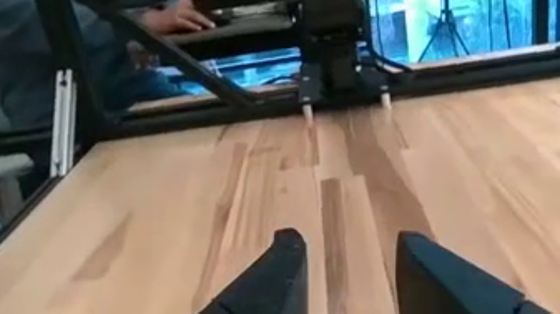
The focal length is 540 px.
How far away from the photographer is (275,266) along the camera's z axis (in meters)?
0.085

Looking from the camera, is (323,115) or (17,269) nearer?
(17,269)

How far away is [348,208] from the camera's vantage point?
486 mm

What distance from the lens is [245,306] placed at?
0.071 m

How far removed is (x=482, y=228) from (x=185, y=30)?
2.812 feet

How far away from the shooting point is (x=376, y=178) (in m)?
0.529

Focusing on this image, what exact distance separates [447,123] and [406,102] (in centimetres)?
10.3

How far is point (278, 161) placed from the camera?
2.001 ft

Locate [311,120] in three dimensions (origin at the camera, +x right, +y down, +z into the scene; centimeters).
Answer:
(4.3, -4.9, 71.8)

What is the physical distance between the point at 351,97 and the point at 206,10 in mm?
512

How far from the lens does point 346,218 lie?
0.468m

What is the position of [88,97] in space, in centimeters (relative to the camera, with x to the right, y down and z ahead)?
(-26.5, -8.3, 76.1)

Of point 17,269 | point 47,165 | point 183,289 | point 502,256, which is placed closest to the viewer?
point 502,256

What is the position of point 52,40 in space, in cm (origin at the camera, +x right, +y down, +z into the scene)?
(-30.0, -15.4, 72.6)

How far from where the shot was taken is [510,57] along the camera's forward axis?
0.780 metres

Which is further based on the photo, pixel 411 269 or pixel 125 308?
pixel 125 308

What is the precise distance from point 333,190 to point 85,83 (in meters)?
0.416

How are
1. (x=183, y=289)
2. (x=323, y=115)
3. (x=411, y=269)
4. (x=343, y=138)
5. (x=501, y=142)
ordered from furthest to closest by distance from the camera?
(x=323, y=115) > (x=343, y=138) > (x=501, y=142) > (x=183, y=289) > (x=411, y=269)

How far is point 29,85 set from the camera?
1.368m

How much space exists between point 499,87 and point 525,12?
2640mm

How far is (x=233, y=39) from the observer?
1116 millimetres

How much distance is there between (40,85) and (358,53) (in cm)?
92.1

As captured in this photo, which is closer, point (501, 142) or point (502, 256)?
point (502, 256)
